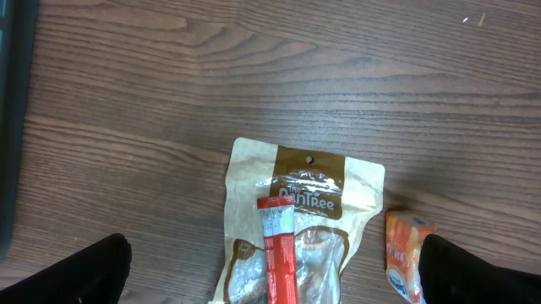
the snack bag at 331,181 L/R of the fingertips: Right.
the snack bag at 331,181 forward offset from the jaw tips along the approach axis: 155 mm.
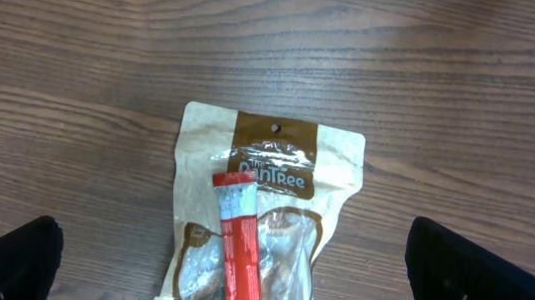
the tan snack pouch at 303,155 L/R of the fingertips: Right.
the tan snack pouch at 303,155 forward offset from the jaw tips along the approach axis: 156 mm.
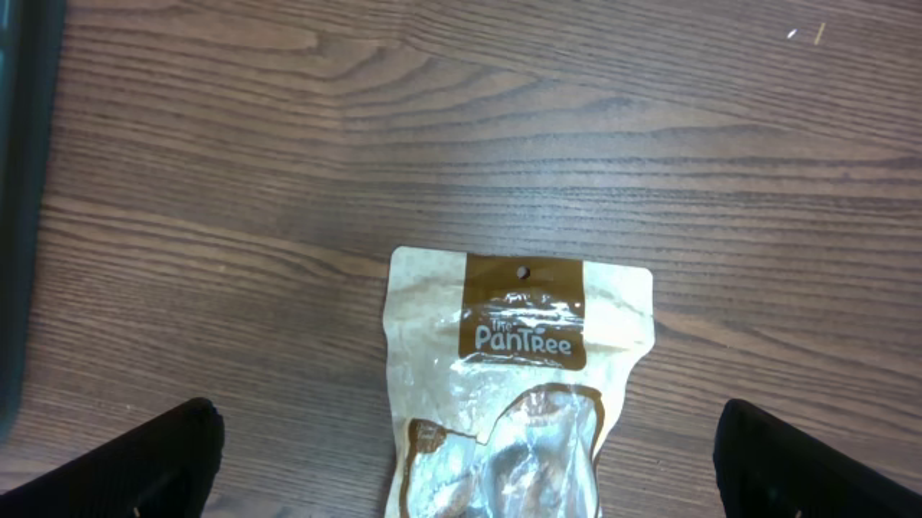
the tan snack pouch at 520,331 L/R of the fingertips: Right.
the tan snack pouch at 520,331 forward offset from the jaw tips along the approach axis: 146 mm.
